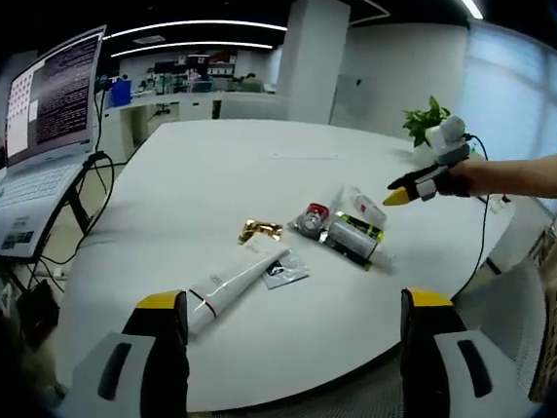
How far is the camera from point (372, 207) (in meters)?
0.391

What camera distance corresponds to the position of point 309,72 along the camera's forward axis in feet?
7.743

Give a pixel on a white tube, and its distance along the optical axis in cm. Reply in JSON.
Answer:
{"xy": [233, 283], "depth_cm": 22.9}

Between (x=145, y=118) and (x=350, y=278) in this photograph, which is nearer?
(x=350, y=278)

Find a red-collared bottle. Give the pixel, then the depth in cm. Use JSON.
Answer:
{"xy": [312, 216], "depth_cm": 34.1}

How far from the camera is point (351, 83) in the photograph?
2800 mm

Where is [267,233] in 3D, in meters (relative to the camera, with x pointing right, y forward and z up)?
(-0.019, 0.342, -0.041)

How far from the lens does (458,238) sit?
0.384 meters

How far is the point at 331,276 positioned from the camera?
283 mm

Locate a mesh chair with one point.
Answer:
[501,297]

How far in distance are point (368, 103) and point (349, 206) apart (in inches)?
114.48

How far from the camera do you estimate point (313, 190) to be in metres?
0.484

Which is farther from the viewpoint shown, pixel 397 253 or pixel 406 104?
pixel 406 104

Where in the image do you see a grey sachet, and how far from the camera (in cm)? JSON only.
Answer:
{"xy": [280, 271], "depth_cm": 27.9}

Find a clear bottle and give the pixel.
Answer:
(360, 203)

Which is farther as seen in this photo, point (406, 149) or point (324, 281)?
point (406, 149)

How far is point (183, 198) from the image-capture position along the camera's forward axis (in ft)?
1.300

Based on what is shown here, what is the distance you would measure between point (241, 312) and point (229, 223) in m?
0.169

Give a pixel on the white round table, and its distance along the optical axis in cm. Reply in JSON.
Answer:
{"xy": [201, 161], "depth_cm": 55.4}

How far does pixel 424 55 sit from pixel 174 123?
2.819m

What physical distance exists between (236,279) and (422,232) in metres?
0.418

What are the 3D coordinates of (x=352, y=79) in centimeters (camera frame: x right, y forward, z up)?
(119.6, 276.2, 214.5)

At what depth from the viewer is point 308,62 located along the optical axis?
2.256 m
